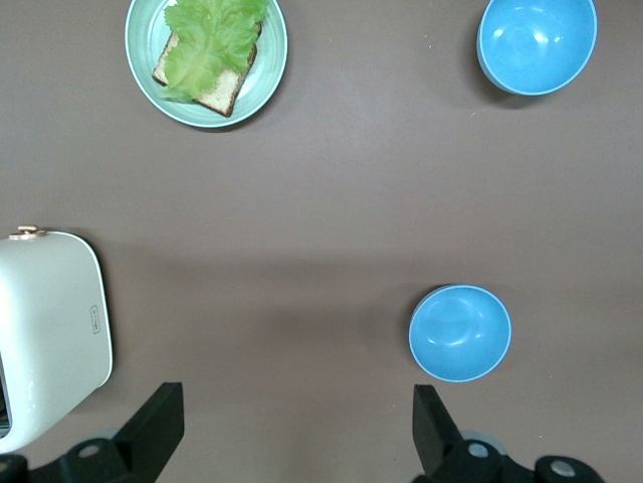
The camera is separated from the blue bowl at pixel [460, 324] by 55 cm.
The blue bowl at pixel [460, 324] measures 13 cm across.
The estimated distance from the green bowl at pixel [146, 27] to the toaster at pixel [54, 322] is 37 cm.
The range from the camera to the green bowl at pixel [146, 27] is 48 cm.
